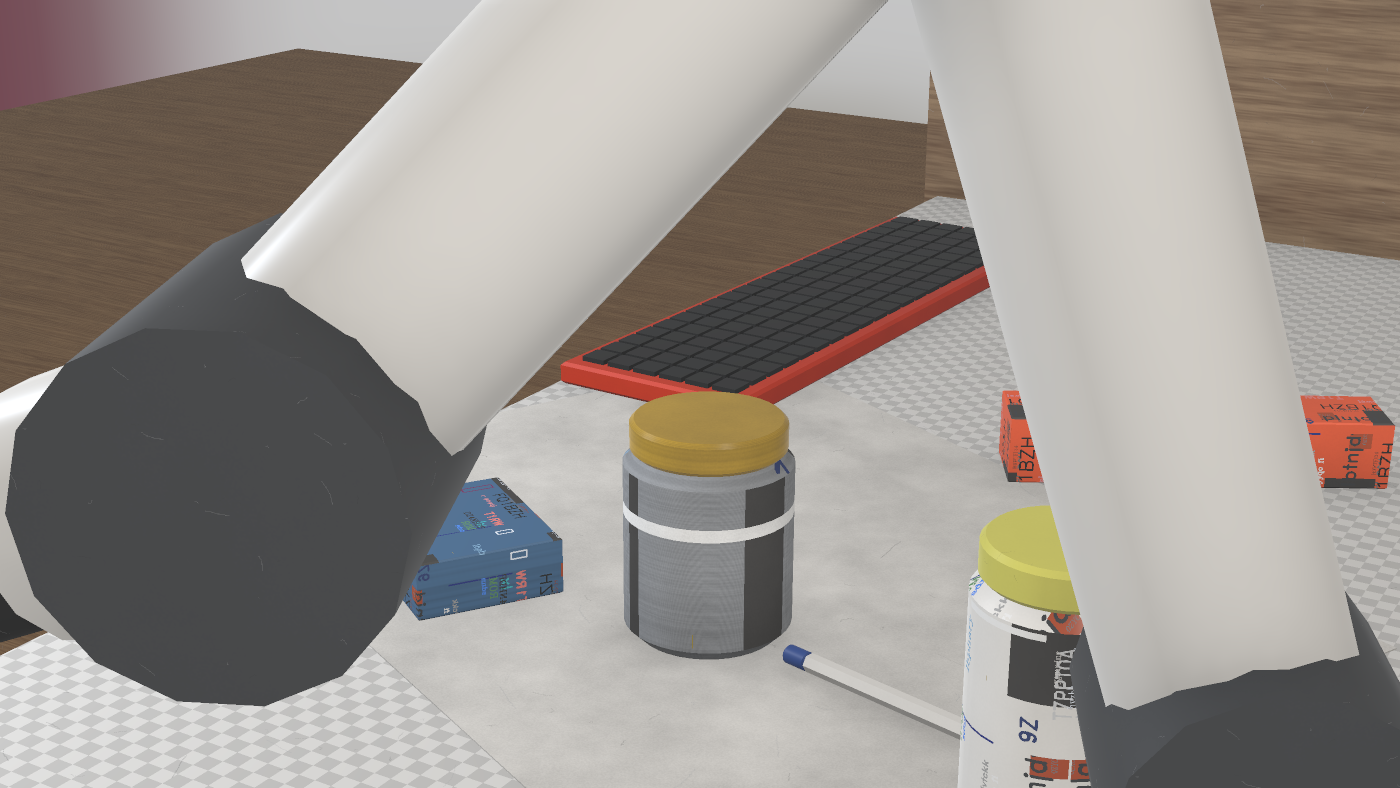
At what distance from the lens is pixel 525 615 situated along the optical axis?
892mm

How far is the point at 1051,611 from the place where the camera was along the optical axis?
0.634 metres

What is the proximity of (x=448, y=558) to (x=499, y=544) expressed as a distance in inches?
1.05

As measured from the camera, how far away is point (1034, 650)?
637 millimetres

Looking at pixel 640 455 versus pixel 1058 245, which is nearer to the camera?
pixel 1058 245

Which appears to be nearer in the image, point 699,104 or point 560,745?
point 699,104

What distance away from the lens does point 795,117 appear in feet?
19.546

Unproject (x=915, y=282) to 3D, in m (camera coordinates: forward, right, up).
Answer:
(1.345, 0.149, 0.077)

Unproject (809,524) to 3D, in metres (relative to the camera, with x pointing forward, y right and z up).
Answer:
(0.992, 0.056, -0.067)

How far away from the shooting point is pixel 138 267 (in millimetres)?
4358

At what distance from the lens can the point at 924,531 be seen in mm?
984

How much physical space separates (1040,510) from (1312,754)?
18.6 centimetres

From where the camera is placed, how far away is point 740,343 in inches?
47.90

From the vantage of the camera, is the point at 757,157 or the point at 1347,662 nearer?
the point at 1347,662

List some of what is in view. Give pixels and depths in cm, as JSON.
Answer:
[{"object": "keyboard", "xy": [795, 317], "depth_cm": 126.7}, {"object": "box", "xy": [487, 555], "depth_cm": 89.0}]

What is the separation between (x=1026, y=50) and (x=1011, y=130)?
2.1 centimetres

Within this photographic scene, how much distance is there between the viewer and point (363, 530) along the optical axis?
43.7cm

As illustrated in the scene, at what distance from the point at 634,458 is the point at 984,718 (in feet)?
0.779
